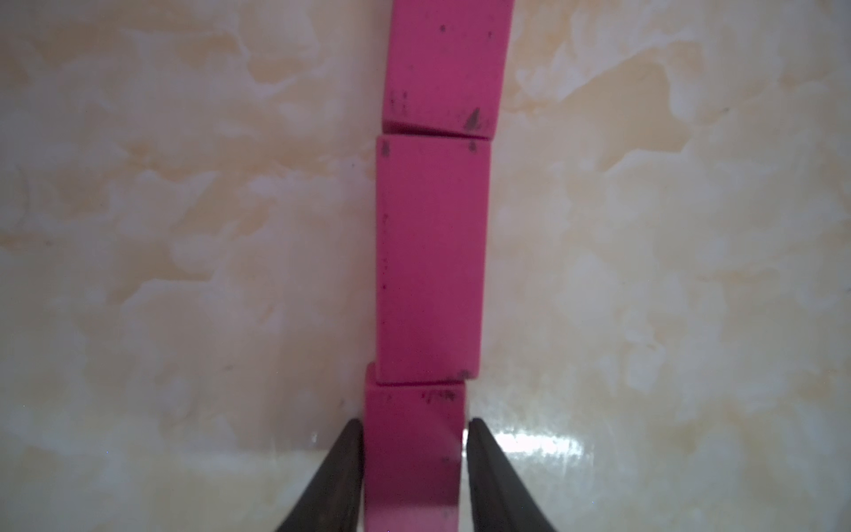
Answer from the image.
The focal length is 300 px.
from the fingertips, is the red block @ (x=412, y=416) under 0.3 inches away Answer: No
